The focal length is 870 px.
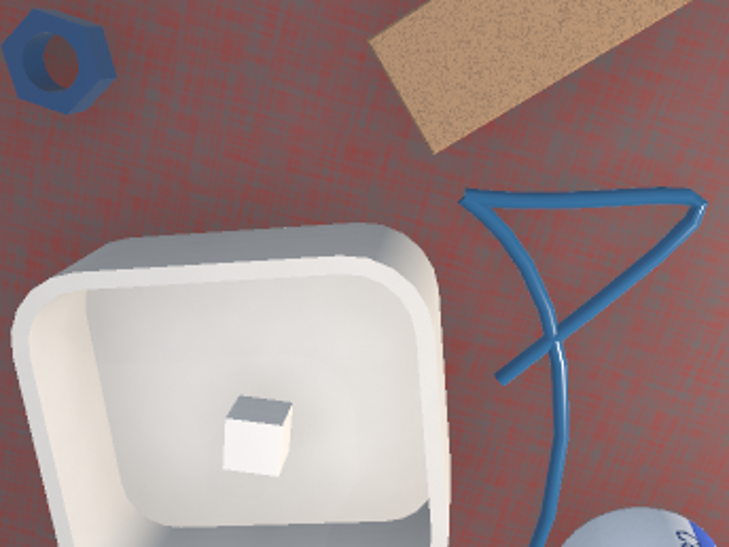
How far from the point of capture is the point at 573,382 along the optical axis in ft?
1.15

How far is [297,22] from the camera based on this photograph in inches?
12.76

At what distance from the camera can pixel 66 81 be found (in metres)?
0.34

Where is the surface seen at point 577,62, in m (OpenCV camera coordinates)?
(0.068, -0.067, 0.283)

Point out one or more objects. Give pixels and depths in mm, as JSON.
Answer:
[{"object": "block", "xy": [257, 435], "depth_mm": 342}, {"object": "nut", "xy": [34, 68], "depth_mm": 330}, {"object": "box", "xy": [530, 15], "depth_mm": 281}, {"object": "bin", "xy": [174, 384], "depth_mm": 365}]

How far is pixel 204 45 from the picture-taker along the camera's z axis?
330mm

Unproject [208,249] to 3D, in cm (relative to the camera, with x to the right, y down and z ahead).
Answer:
(-5.6, -0.9, 31.9)

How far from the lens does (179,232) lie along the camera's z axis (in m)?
0.35

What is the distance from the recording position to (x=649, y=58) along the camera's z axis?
0.31 m

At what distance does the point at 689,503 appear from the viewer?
1.173ft

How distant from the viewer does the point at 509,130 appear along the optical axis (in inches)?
12.83
